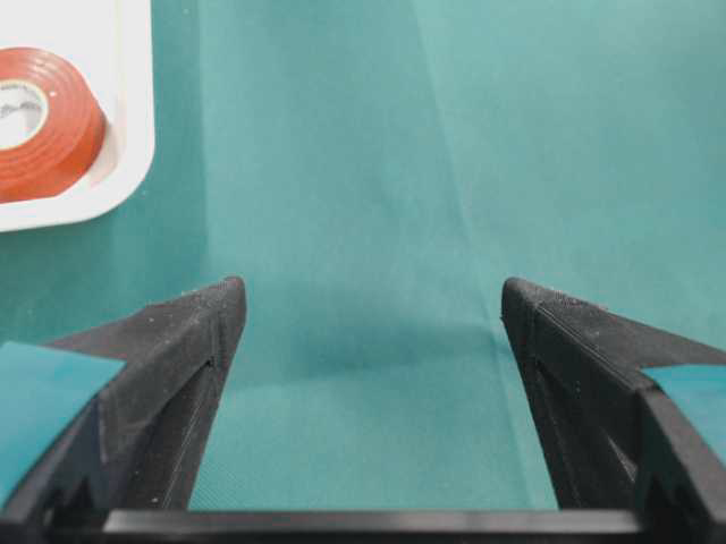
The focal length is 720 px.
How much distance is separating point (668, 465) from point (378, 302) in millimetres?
210

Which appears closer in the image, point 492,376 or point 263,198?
point 492,376

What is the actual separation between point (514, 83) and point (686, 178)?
90 mm

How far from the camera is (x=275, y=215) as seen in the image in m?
0.317

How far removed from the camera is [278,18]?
362mm

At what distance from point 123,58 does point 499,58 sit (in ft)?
0.582

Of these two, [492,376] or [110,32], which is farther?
[110,32]

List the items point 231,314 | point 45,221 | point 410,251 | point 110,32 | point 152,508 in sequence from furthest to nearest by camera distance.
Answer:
1. point 110,32
2. point 410,251
3. point 45,221
4. point 231,314
5. point 152,508

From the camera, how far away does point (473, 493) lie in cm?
26.9

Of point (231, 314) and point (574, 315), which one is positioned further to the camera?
point (231, 314)

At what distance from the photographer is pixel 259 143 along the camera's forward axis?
1.090 feet

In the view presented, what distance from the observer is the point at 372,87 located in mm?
345

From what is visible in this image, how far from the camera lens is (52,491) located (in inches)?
3.48

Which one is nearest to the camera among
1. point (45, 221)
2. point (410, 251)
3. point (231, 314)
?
point (231, 314)

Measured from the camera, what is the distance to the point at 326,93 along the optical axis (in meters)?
0.344

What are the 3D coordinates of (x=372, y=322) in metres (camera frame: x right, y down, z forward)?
(0.008, 0.023, 0.297)

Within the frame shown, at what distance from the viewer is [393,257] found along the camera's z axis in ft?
1.011

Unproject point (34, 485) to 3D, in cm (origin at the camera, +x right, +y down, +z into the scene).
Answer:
(-3.9, 2.7, 8.9)

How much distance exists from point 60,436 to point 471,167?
26.2 cm

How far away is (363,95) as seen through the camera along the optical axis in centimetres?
34.3

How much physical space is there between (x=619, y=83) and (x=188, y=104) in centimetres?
20.5

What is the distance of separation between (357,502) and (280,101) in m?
0.185

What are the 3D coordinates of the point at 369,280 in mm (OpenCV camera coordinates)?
(7, 6, 304)
